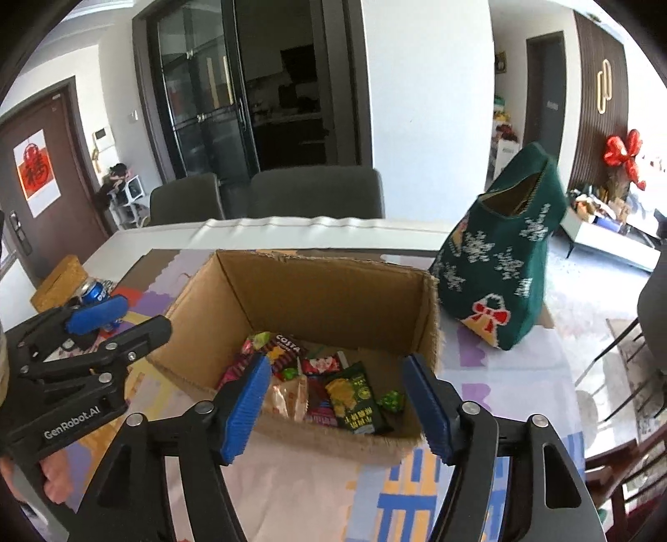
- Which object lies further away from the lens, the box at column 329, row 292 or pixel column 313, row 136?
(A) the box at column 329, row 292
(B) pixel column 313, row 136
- B
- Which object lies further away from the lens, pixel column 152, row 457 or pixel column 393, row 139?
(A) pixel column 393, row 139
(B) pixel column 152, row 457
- A
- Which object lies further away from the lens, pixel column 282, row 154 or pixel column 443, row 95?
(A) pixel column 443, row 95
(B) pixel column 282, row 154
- B
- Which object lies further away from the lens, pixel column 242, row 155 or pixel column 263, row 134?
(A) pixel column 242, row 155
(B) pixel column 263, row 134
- B
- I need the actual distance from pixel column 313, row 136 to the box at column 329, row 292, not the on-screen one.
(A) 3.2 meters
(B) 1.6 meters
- A
